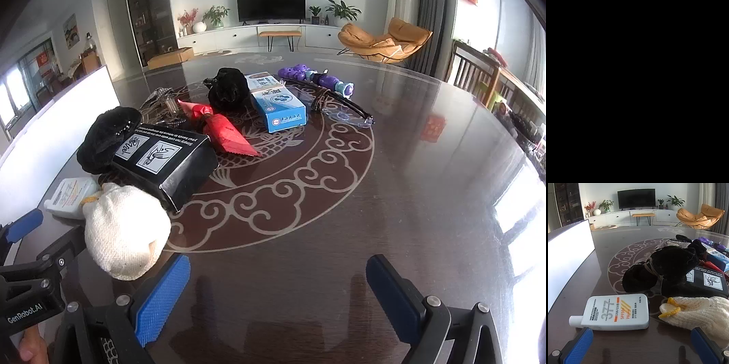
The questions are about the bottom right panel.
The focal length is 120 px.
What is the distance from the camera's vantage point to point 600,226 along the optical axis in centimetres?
270.5

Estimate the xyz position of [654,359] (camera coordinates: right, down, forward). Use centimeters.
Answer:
(1.8, 9.1, 10.1)

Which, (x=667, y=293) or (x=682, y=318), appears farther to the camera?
(x=667, y=293)

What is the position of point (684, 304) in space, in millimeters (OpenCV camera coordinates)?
(54, 35, 126)

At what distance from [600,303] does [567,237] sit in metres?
0.174

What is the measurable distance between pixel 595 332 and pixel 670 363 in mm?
103

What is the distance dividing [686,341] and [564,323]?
17.8cm

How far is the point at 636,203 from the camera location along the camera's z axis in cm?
248.2

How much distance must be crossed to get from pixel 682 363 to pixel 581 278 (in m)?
0.241

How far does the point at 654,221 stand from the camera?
254.9 cm

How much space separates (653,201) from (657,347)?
2.964 metres

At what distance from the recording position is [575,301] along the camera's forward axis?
0.592ft

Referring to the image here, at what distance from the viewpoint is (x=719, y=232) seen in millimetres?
2026

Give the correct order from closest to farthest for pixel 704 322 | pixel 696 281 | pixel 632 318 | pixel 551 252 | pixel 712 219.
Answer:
1. pixel 704 322
2. pixel 632 318
3. pixel 696 281
4. pixel 551 252
5. pixel 712 219

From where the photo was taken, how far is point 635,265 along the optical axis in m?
0.165

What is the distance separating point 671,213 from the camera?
2400mm

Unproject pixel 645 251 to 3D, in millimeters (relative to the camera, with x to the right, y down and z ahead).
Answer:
(19, -60, 308)

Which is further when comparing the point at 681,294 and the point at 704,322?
the point at 681,294

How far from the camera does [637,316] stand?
0.428 ft

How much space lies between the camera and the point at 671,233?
44.2 centimetres

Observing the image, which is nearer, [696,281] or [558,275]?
[696,281]

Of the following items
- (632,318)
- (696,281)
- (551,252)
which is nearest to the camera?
(632,318)

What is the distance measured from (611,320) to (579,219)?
333.2 centimetres
